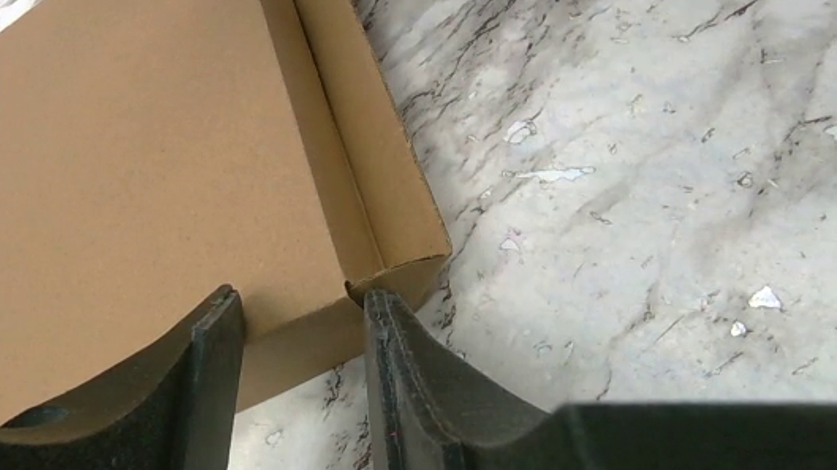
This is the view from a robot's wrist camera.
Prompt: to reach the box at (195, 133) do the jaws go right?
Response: No.

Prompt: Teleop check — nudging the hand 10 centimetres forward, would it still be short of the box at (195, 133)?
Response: No.

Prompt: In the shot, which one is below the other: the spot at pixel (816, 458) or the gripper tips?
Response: The spot at pixel (816, 458).

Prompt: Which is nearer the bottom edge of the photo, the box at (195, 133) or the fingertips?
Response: The fingertips.

